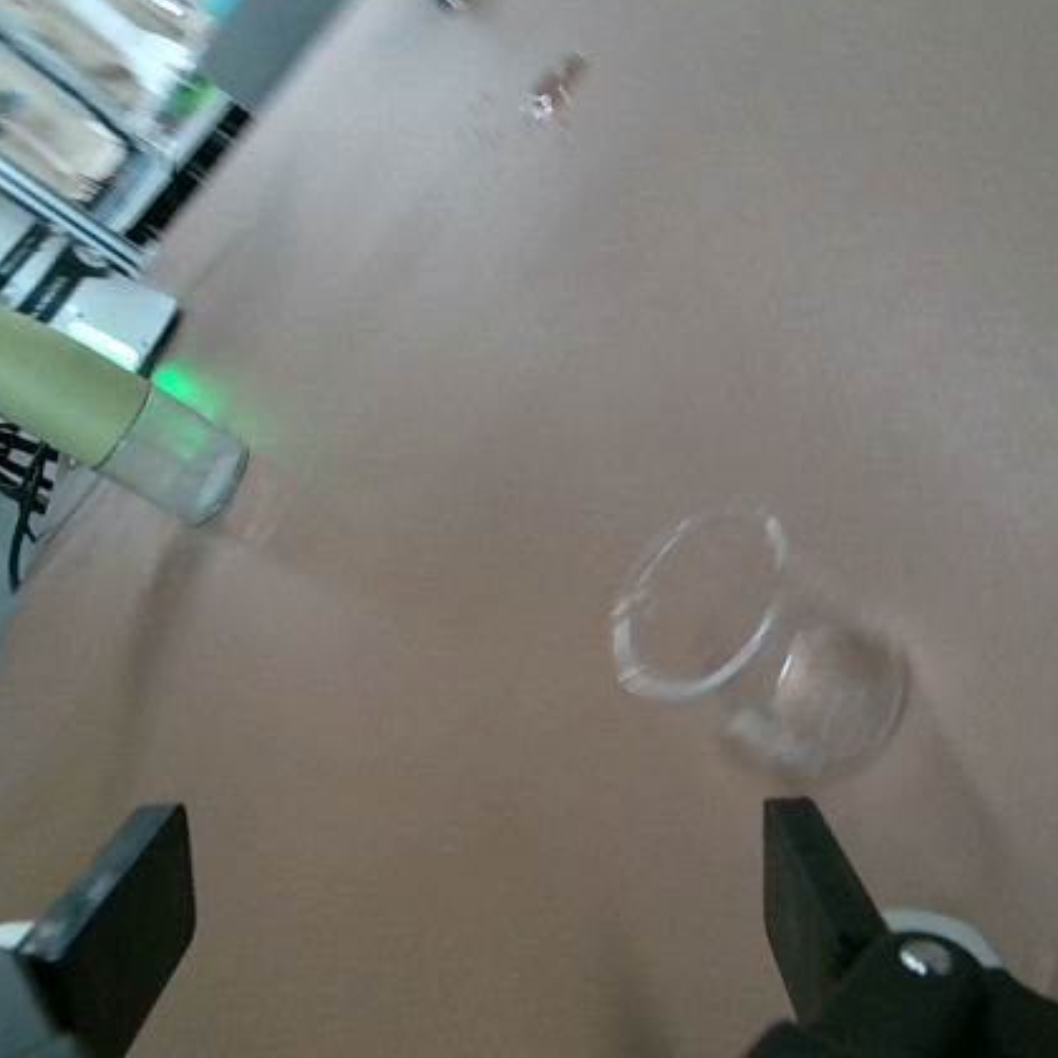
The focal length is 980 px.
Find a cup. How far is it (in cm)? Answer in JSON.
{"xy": [731, 631], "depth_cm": 29.4}
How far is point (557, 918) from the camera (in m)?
0.281
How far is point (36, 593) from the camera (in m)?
0.976
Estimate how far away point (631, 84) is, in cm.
58.0
